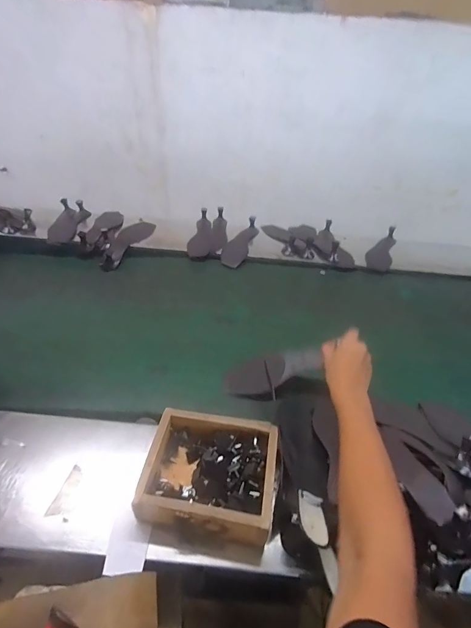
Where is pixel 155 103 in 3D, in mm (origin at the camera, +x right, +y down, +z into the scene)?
(-363, -960, 1624)

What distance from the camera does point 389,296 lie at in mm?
957

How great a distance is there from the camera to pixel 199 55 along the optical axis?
4.944 feet

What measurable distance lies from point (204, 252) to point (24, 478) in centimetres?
70.5

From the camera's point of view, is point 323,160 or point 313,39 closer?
point 313,39

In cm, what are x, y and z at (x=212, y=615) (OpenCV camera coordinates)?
(-5.3, 69.5, 79.2)

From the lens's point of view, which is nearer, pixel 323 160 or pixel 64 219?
pixel 64 219

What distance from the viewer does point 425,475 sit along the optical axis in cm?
49.5

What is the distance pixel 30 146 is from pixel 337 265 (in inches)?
63.14

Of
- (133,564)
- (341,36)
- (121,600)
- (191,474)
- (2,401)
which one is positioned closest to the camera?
(121,600)

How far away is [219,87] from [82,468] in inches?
64.86

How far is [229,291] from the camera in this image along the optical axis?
93.8cm

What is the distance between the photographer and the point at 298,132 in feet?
5.651

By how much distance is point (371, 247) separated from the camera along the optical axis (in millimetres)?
1106

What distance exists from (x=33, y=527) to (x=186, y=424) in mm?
240

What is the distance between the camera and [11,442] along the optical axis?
0.551 metres

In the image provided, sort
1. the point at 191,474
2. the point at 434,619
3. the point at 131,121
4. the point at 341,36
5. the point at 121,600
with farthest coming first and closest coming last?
the point at 131,121 > the point at 341,36 > the point at 434,619 > the point at 191,474 > the point at 121,600

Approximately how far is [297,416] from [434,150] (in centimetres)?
168.1

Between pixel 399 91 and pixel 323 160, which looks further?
pixel 323 160

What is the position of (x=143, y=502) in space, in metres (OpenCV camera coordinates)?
(-0.118, 0.242, 0.445)

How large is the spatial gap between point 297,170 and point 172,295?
4.110ft

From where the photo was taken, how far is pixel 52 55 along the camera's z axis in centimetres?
152.3

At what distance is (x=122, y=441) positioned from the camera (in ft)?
1.849
